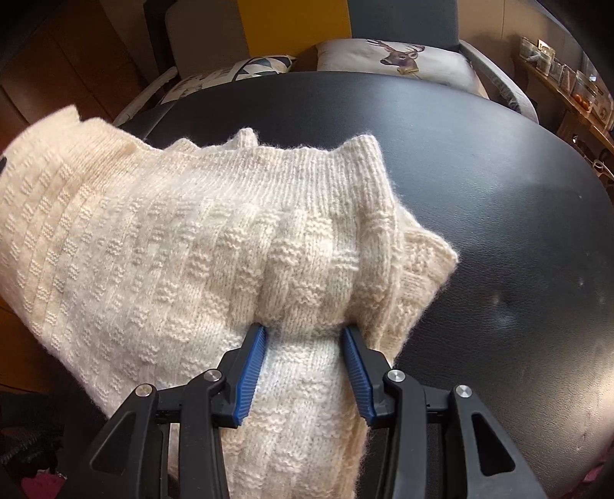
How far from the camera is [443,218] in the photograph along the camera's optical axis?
16.7 cm

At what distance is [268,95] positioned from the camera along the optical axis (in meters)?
0.27

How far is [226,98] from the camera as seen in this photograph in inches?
11.66

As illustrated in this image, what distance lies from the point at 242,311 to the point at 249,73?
0.73m

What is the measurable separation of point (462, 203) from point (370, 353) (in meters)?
0.17

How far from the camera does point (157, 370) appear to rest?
0.10 m

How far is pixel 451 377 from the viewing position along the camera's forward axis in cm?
12.5

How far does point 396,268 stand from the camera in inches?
4.02

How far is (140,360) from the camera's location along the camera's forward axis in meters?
0.11

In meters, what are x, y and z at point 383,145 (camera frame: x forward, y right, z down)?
(0.202, 0.081, -0.123)

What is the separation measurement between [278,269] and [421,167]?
0.573 feet

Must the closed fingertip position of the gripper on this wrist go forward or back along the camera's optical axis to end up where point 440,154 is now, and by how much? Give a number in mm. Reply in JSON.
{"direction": "forward", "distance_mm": 60}

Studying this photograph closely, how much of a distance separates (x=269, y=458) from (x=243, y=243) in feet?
0.34

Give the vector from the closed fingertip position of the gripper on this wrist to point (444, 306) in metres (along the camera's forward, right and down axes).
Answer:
(0.015, 0.100, -0.010)

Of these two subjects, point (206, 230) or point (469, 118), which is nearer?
point (206, 230)

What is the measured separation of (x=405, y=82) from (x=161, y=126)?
0.42 metres

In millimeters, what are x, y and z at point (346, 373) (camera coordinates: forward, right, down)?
(98, 20, 47)

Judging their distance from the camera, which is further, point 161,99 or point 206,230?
point 161,99

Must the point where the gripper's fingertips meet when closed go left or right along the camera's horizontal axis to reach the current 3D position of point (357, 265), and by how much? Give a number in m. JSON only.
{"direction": "right", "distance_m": 0.025}

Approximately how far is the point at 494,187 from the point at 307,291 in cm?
21.7

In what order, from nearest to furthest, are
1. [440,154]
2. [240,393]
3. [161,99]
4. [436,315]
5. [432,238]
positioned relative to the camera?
[240,393] < [432,238] < [436,315] < [440,154] < [161,99]

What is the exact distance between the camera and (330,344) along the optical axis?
10.7 centimetres

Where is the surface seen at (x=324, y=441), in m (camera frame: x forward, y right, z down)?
(0.083, 0.010, 0.076)

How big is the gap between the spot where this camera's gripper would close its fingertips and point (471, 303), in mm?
124

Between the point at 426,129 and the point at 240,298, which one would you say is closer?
the point at 240,298

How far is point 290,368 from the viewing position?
0.10 m

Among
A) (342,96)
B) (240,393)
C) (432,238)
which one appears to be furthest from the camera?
(342,96)
